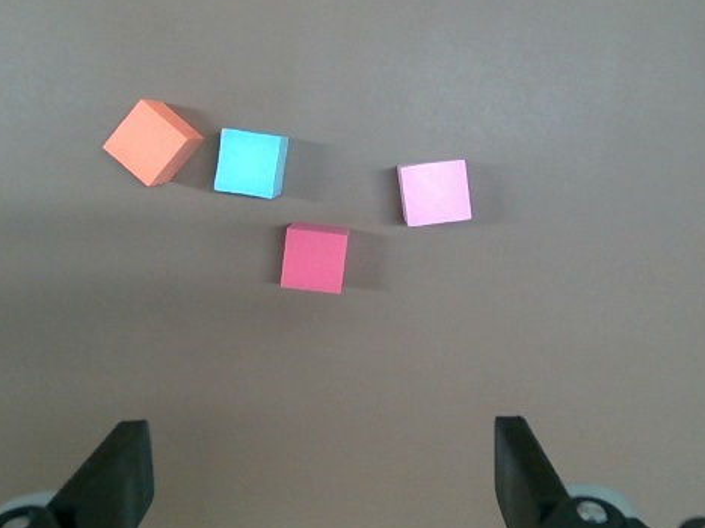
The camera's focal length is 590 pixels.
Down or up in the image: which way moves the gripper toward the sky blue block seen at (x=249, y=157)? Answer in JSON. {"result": "up"}
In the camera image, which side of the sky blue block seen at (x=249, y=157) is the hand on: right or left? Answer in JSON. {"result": "right"}
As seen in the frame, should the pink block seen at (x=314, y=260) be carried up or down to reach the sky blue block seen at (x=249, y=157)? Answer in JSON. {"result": "up"}
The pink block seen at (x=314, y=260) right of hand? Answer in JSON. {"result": false}
